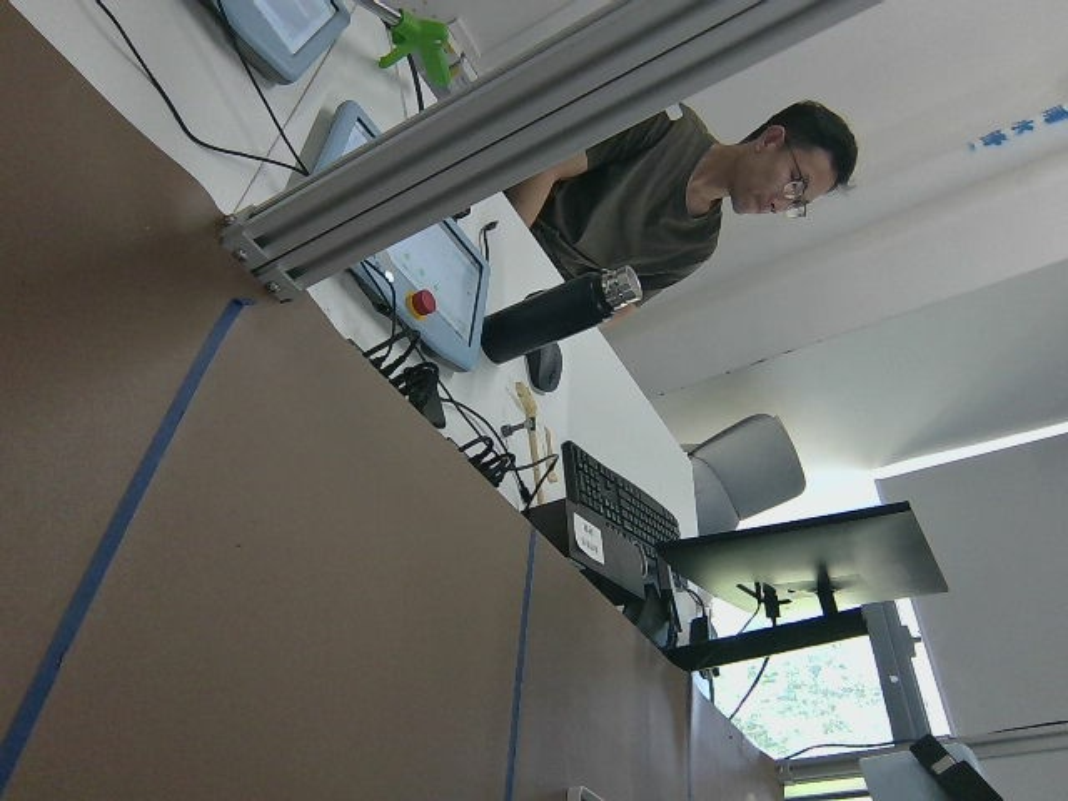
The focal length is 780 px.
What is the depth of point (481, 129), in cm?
46.6
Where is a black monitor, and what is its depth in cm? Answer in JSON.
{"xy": [828, 563], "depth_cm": 105.9}
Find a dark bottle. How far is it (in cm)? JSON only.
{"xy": [584, 301], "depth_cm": 101.2}
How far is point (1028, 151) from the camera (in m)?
2.142
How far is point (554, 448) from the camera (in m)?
1.181
